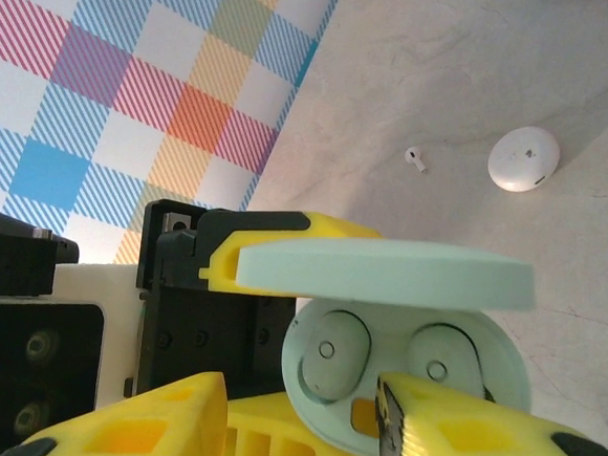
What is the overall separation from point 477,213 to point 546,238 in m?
0.06

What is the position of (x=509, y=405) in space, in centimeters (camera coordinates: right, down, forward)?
(4.2, 3.7, 8.4)

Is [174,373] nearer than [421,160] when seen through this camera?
Yes

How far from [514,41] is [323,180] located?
10.23 inches

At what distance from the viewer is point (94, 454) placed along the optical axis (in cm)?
5.8

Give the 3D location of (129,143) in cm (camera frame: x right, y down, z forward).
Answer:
(-28.0, -13.6, 65.4)

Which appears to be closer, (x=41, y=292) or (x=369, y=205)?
(x=41, y=292)

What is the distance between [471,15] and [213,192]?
1.587 feet

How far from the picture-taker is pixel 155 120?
66.3 centimetres

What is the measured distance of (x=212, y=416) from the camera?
0.08 meters

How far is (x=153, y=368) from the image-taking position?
0.14m

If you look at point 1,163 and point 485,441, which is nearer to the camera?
point 485,441

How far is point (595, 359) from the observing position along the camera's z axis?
0.809 ft

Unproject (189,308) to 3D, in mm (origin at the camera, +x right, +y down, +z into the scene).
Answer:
(-41, 29, 146)

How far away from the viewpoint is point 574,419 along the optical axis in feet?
0.80

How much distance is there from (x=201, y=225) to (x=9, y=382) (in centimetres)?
6.5

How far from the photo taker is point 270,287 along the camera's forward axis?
0.253 feet

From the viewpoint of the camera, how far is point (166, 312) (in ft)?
0.46

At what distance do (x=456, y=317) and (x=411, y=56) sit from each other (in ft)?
1.51

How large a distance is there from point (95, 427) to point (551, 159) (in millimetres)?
322

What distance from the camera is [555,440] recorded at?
0.201 ft

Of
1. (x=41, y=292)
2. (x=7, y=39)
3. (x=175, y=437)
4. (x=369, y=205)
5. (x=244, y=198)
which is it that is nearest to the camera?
(x=175, y=437)

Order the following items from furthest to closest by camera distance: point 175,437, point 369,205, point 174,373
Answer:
point 369,205
point 174,373
point 175,437
